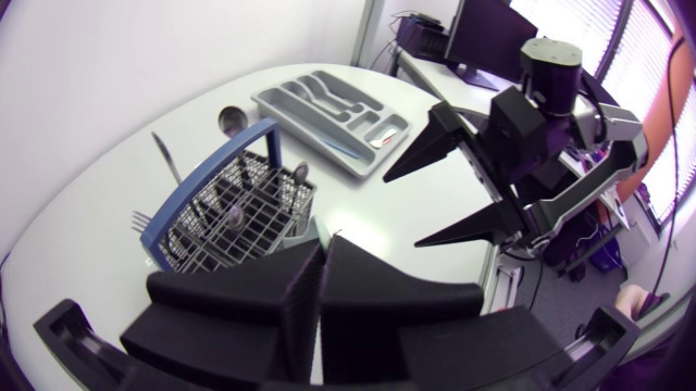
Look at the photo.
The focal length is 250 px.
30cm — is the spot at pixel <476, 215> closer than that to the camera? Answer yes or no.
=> Yes
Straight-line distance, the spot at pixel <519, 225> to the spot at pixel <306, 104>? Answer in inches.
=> They're about 21.5in apart.
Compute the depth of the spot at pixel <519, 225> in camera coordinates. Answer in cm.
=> The camera is 15.6cm from the spot at pixel <519, 225>.
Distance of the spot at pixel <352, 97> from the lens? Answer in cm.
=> 72.6cm, roughly.
